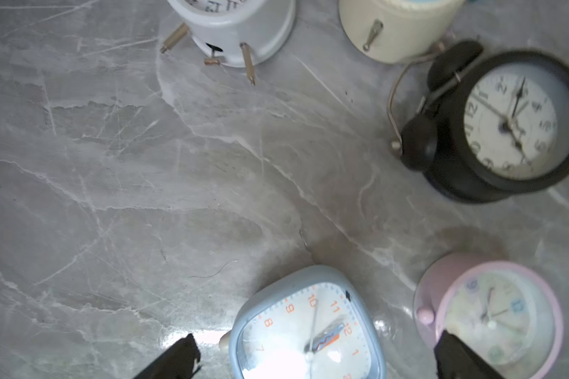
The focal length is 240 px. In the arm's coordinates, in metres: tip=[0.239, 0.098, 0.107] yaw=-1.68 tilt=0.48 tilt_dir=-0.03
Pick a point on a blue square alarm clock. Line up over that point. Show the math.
Blue square alarm clock: pixel (307, 353)
Where the gripper would land: (315, 296)
Offset right in the image ≈ -0.006 m
Offset up in the image ≈ -0.036 m
Image right, in the arm's axes = (cos(yaw), sin(yaw)) = (cos(-1.68), sin(-1.68)) = (-0.109, -0.994)
Image up, in the arm's axes = (-sin(yaw), cos(yaw)) = (0.994, -0.109)
Move = offset right · image right + offset up · image up = -0.006 · (-0.109, -0.994) + (-0.036) · (0.994, -0.109) = (-0.035, 0.010) m
Target = tip + move = (0.239, 0.098) + (-0.035, 0.010) = (0.204, 0.108) m
Length of the move = √((-0.035)² + 0.010²) = 0.036 m
Lined up before the move (within 0.02 m)? 0.036 ≥ 0.02, so no
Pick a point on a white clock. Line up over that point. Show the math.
White clock: pixel (237, 29)
Where the gripper would land: (315, 296)
Offset right in the image ≈ -0.052 m
Offset up in the image ≈ 0.162 m
Image right, in the arm's axes = (cos(yaw), sin(yaw)) = (cos(-1.68), sin(-1.68)) = (-0.109, -0.994)
Image up, in the arm's axes = (-sin(yaw), cos(yaw)) = (0.994, -0.109)
Move = offset right · image right + offset up · image up = -0.052 · (-0.109, -0.994) + 0.162 · (0.994, -0.109) = (0.167, 0.034) m
Target = tip + move = (0.239, 0.098) + (0.167, 0.034) = (0.406, 0.132) m
Length of the move = √(0.167² + 0.034²) = 0.170 m
Lined up before the move (within 0.02 m)? 0.170 ≥ 0.02, so no
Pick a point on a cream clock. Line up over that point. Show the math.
Cream clock: pixel (393, 34)
Where the gripper would land: (315, 296)
Offset right in the image ≈ 0.049 m
Offset up in the image ≈ 0.163 m
Image right, in the arm's axes = (cos(yaw), sin(yaw)) = (cos(-1.68), sin(-1.68)) = (-0.109, -0.994)
Image up, in the arm's axes = (-sin(yaw), cos(yaw)) = (0.994, -0.109)
Move = offset right · image right + offset up · image up = 0.049 · (-0.109, -0.994) + 0.163 · (0.994, -0.109) = (0.157, -0.066) m
Target = tip + move = (0.239, 0.098) + (0.157, -0.066) = (0.396, 0.032) m
Length of the move = √(0.157² + (-0.066)²) = 0.170 m
Lined up before the move (within 0.02 m)? 0.170 ≥ 0.02, so no
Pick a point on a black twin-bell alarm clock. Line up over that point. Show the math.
Black twin-bell alarm clock: pixel (508, 126)
Where the gripper would land: (315, 296)
Offset right in the image ≈ 0.121 m
Offset up in the image ≈ 0.105 m
Image right, in the arm's axes = (cos(yaw), sin(yaw)) = (cos(-1.68), sin(-1.68)) = (-0.109, -0.994)
Image up, in the arm's axes = (-sin(yaw), cos(yaw)) = (0.994, -0.109)
Move = offset right · image right + offset up · image up = 0.121 · (-0.109, -0.994) + 0.105 · (0.994, -0.109) = (0.091, -0.132) m
Target = tip + move = (0.239, 0.098) + (0.091, -0.132) = (0.330, -0.034) m
Length of the move = √(0.091² + (-0.132)²) = 0.160 m
Lined up before the move (within 0.02 m)? 0.160 ≥ 0.02, so no
